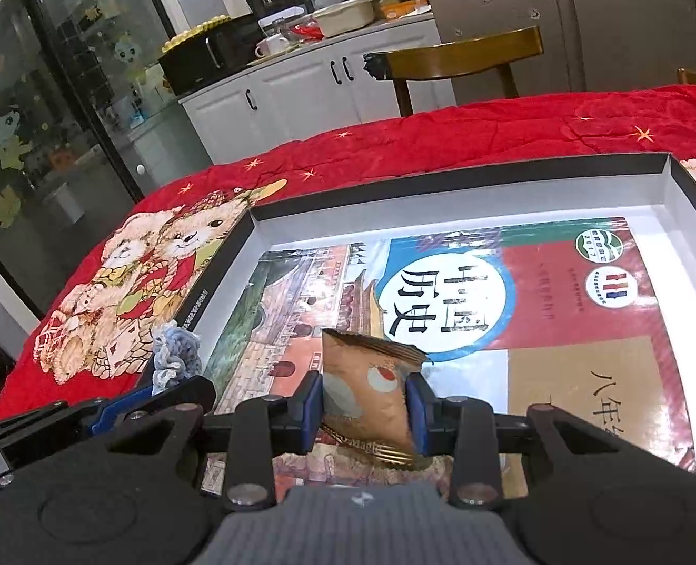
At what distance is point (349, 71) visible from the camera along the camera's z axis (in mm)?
1534

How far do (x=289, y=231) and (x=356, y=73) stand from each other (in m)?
1.505

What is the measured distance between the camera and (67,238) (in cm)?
139.4

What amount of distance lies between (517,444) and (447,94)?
1644 millimetres

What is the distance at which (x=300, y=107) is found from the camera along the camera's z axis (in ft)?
5.612

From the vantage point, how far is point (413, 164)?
14.00 inches

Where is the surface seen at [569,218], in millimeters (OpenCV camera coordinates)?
(142, -42, 220)

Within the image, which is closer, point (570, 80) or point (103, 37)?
point (570, 80)

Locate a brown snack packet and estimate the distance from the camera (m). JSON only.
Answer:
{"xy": [368, 389], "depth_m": 0.132}

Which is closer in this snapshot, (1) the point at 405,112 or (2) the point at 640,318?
(2) the point at 640,318

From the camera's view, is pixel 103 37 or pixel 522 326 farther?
pixel 103 37

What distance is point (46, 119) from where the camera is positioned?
123.0 cm

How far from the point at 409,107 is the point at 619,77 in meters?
0.733

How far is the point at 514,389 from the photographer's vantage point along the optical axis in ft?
0.527

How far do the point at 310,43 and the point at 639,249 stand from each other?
1738 millimetres

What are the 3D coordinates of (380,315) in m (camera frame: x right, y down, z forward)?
(0.018, 0.019, 0.224)

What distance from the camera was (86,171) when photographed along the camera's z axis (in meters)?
1.476

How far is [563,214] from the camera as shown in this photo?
8.87 inches
